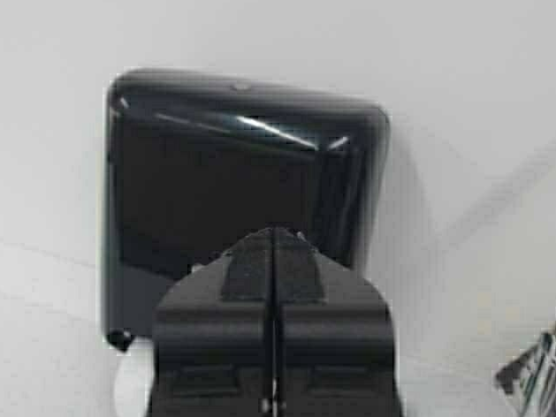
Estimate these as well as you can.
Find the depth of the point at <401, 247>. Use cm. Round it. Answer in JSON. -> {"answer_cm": 74}
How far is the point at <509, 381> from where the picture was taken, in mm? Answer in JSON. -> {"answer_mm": 580}
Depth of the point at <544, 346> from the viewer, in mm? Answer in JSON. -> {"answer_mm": 517}
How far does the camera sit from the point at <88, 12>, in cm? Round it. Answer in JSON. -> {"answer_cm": 76}
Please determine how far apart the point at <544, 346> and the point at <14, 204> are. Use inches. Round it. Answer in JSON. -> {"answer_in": 30}
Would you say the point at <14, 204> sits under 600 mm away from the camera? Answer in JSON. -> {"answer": false}
